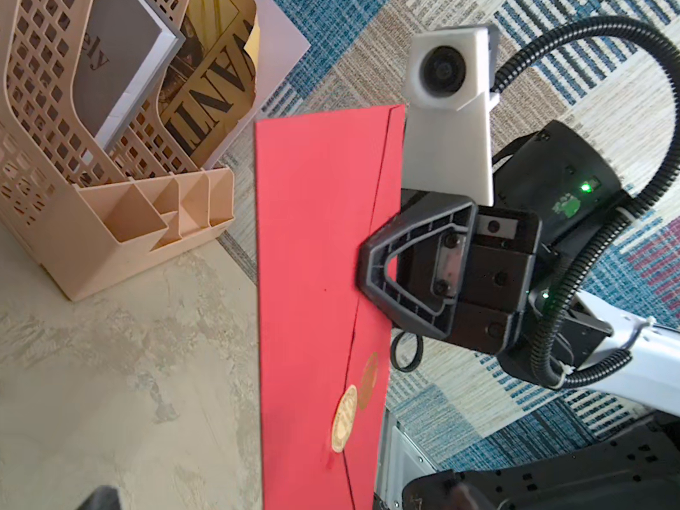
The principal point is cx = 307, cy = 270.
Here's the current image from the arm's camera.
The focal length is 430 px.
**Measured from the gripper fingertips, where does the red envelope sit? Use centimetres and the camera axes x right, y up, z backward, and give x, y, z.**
(1.2, 7.9, -3.2)

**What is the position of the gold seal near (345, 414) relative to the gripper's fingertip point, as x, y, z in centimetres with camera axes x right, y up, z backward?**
(2.3, -0.9, -8.4)

